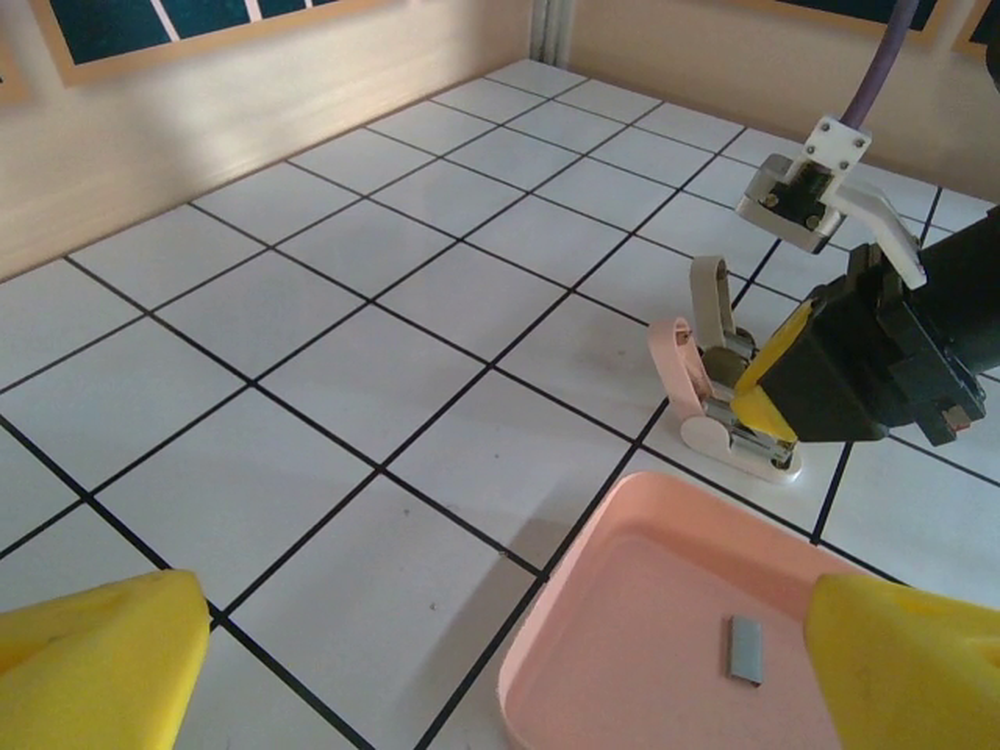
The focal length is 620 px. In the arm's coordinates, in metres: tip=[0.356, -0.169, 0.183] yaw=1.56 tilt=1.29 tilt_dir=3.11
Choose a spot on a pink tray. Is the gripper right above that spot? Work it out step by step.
Pink tray: pixel (616, 660)
Spot straight below the gripper: below the picture
Error right in the picture ≈ 0.057 m
Error up in the picture ≈ 0.065 m
Picture right, in the arm's axes = (cos(yaw), sin(yaw)) = (cos(1.56), sin(1.56)) = (0.011, 1.000)
Picture up, in the arm's axes = (-sin(yaw), cos(yaw)) = (-1.000, 0.011)
Move = error right · picture right + error up · picture up = 0.057 · (0.011, 1.000) + 0.065 · (-1.000, 0.011) = (-0.064, 0.058) m
New position = tip + move = (0.356, -0.169) + (-0.064, 0.058) = (0.292, -0.111) m
Length of the move = √((-0.064)² + 0.058²) = 0.086 m
Lined up (within 0.02 m)? 0.086 ≥ 0.02, so no
